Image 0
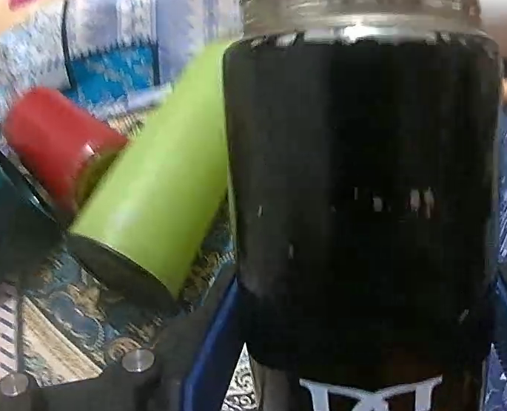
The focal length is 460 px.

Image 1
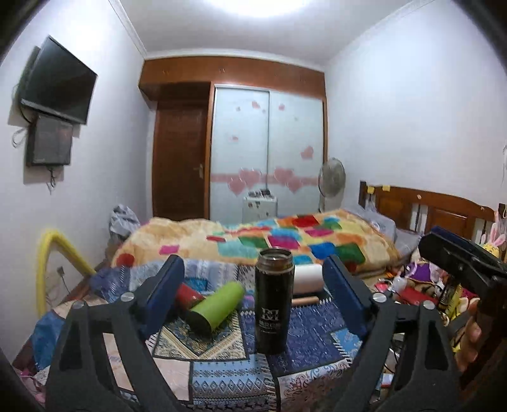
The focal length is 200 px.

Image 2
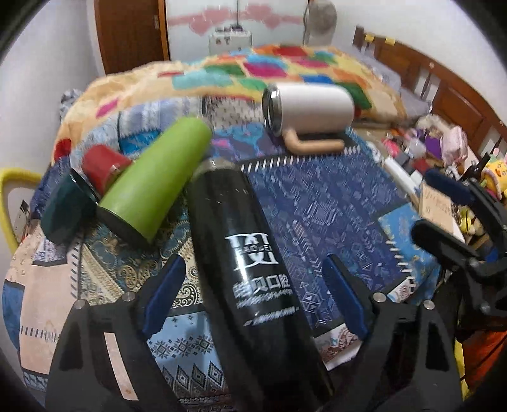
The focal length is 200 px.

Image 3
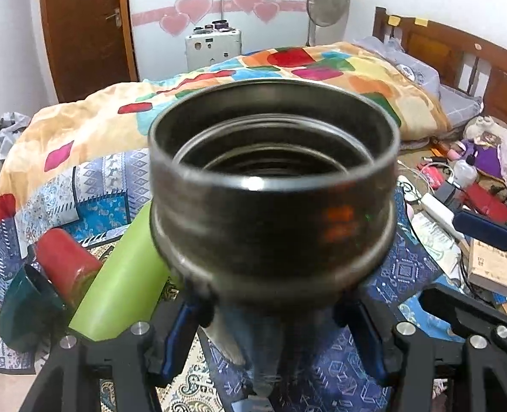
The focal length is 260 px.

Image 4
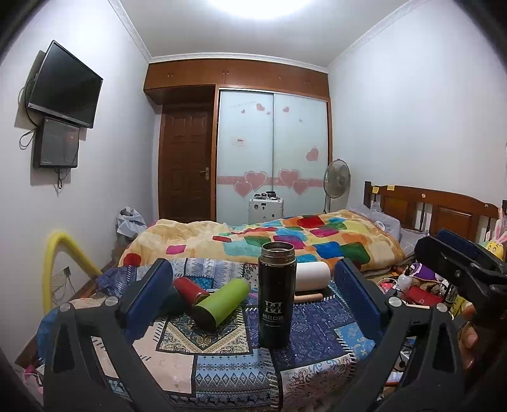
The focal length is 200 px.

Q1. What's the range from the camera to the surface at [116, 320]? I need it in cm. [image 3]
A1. 17.4

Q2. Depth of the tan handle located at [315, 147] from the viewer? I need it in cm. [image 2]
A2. 26.0

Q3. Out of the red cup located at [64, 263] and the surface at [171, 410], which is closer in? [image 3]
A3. surface at [171, 410]

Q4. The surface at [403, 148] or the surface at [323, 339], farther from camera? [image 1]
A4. surface at [403, 148]

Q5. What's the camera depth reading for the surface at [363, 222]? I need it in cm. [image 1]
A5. 123.6

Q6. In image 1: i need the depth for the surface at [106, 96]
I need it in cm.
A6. 122.0

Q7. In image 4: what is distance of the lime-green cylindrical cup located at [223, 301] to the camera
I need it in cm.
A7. 38.7

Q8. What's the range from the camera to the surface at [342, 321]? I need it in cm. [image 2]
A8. 13.4

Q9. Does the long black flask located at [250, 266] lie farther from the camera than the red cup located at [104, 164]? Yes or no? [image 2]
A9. no

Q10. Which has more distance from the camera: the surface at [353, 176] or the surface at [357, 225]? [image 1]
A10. surface at [353, 176]

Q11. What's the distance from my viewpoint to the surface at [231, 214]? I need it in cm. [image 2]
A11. 13.3

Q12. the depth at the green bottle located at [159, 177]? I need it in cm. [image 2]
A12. 17.0

